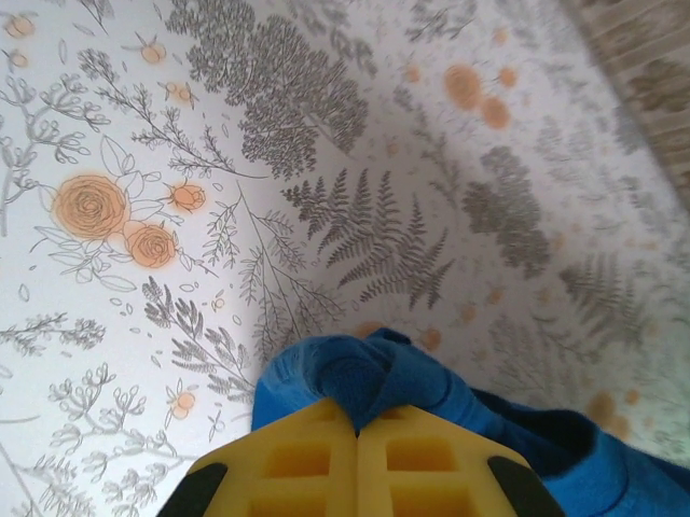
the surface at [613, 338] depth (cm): 45.4
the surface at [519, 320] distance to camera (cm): 39.7
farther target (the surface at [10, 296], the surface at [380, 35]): surface at [380, 35]
